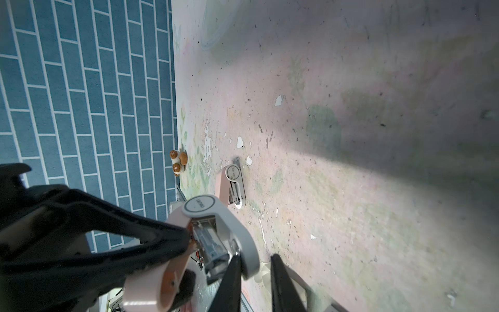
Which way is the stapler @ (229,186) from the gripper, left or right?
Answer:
left
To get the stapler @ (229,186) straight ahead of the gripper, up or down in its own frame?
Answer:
down
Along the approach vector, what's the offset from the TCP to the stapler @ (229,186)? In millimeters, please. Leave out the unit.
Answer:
162
